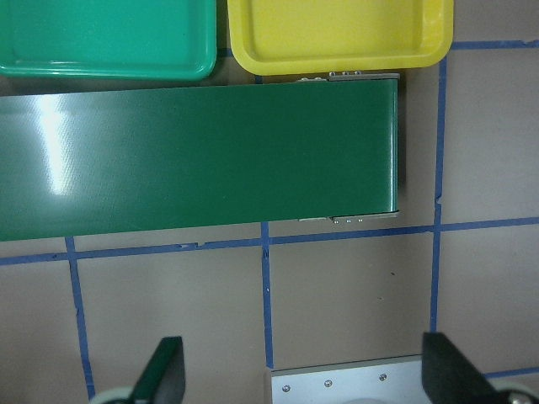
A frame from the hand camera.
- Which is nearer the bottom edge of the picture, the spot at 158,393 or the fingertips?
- The spot at 158,393 is nearer the bottom of the picture than the fingertips.
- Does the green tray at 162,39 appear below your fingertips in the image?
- No.
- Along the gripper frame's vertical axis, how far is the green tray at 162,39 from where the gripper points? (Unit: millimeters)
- You'd move 220 mm up.
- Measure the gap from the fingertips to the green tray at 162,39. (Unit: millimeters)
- Close to 411 mm.
